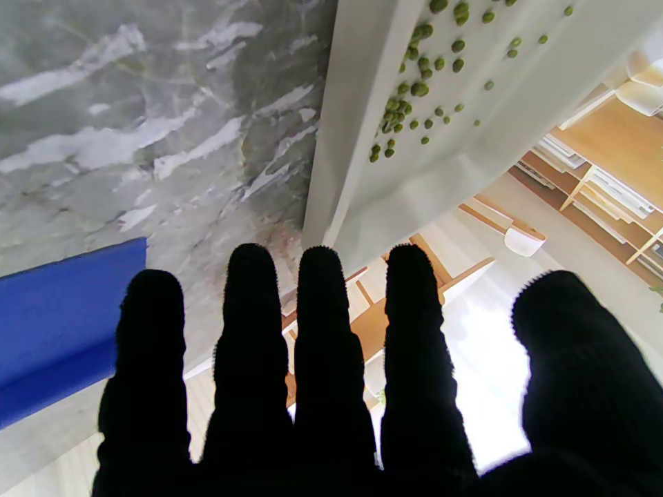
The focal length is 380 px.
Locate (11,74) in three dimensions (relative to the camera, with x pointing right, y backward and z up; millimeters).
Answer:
(-68, -81, 37)

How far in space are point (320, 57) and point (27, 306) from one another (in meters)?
0.146

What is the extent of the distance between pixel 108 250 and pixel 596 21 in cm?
28.5

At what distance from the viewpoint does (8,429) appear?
0.271m

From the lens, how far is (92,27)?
0.082m

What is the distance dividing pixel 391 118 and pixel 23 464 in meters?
0.491

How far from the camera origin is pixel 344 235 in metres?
0.307

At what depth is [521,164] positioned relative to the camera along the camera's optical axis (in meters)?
0.594

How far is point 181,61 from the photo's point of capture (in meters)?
0.102

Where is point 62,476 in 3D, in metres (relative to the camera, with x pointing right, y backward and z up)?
(-0.321, -0.452, -0.273)

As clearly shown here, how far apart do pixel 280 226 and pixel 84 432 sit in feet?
1.252

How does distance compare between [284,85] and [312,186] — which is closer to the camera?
[284,85]

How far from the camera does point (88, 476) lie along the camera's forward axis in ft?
1.477

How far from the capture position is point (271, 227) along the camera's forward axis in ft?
0.800

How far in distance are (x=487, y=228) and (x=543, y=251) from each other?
0.266 ft

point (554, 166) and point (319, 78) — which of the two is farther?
point (554, 166)

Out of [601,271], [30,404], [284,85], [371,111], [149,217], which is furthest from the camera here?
[601,271]

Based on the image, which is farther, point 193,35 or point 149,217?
point 149,217

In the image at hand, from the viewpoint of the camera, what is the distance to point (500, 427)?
43.2cm

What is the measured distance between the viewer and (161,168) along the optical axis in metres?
0.133

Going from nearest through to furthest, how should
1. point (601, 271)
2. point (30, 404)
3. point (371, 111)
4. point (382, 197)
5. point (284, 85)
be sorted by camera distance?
point (371, 111)
point (284, 85)
point (30, 404)
point (382, 197)
point (601, 271)

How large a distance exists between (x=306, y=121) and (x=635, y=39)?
0.200 metres

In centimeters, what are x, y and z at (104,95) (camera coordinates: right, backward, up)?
(-5.8, -9.7, 3.9)
